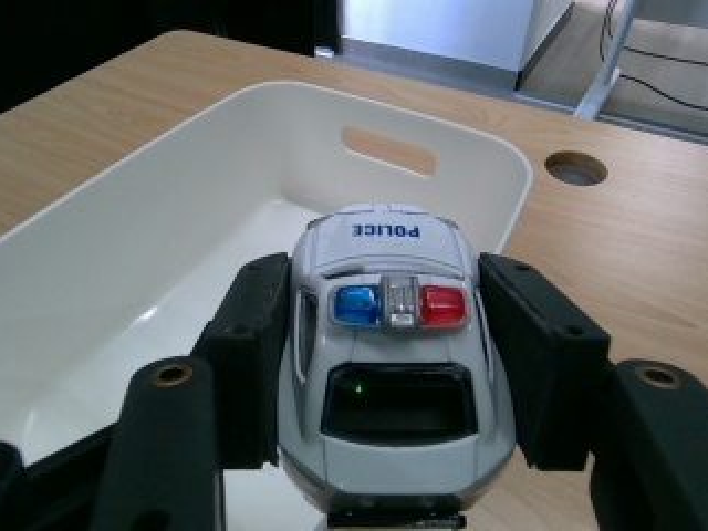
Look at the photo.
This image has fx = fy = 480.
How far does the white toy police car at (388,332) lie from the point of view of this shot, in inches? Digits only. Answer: 2.9
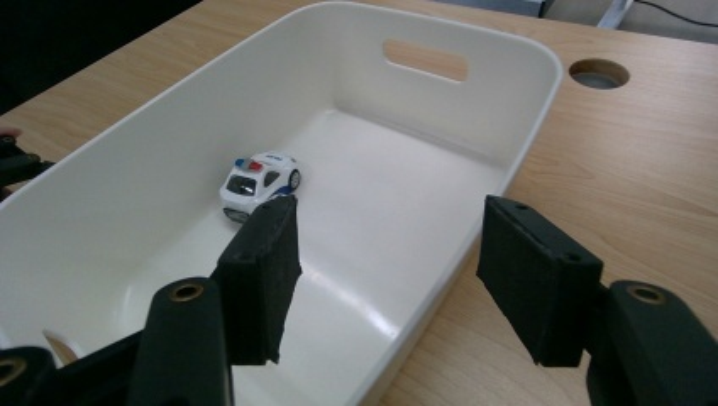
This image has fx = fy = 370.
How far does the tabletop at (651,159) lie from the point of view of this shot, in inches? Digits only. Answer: 10.5
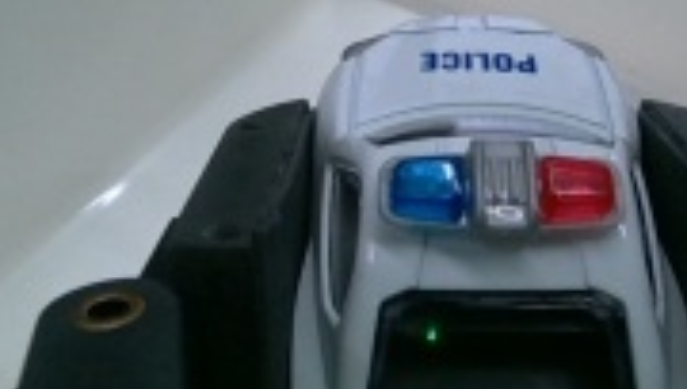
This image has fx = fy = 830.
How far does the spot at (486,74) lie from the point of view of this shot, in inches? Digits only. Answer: 3.3
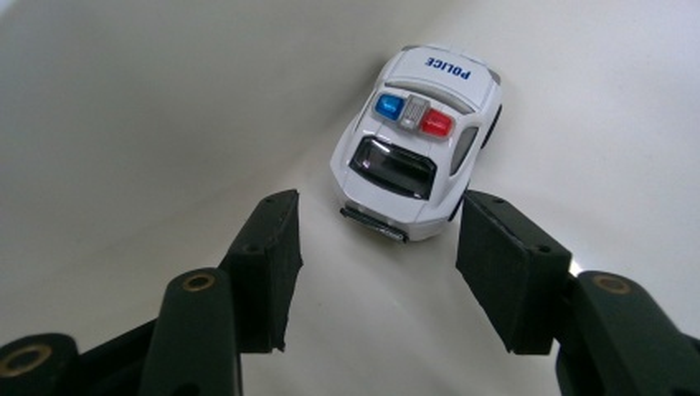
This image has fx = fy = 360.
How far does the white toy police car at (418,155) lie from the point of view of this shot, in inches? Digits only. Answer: 3.7
